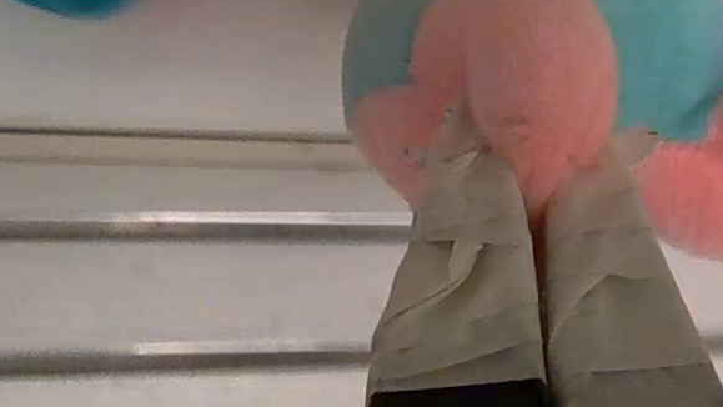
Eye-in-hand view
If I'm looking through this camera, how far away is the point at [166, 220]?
265 mm
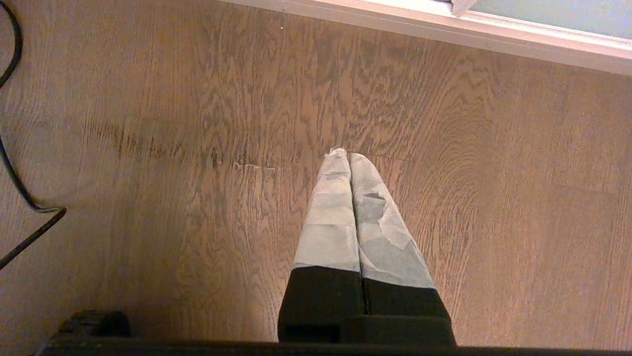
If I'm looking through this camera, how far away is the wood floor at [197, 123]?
540 mm
